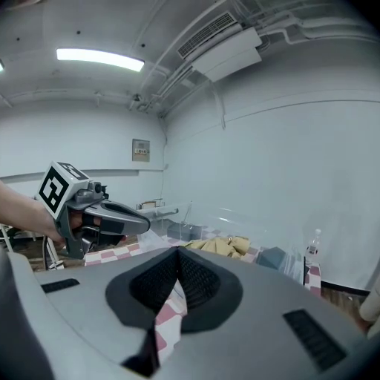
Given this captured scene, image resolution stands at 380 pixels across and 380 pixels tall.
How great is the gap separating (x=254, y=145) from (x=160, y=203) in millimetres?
2547

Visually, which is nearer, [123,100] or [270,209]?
[270,209]

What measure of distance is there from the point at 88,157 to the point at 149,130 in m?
1.609

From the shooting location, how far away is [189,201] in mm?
2364

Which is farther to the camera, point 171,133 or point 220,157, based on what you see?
point 171,133

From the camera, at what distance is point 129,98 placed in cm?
185.4

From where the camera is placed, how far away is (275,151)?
1.173m

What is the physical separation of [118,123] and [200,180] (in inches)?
91.21

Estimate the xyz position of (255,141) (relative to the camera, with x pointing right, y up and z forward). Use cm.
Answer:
(88.4, 64.6, 134.1)

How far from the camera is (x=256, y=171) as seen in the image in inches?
54.50

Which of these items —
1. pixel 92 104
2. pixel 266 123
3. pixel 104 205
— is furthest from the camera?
pixel 92 104

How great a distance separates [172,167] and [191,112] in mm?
1331

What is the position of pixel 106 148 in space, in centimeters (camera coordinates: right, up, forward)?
(-182.2, 92.9, 201.3)

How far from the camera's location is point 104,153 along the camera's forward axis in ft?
6.540

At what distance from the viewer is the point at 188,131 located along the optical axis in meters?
2.233

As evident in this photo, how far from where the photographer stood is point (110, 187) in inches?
87.36

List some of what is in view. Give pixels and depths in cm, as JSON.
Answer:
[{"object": "clothes", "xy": [220, 245], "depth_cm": 39.9}]

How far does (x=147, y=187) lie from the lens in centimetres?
277.8
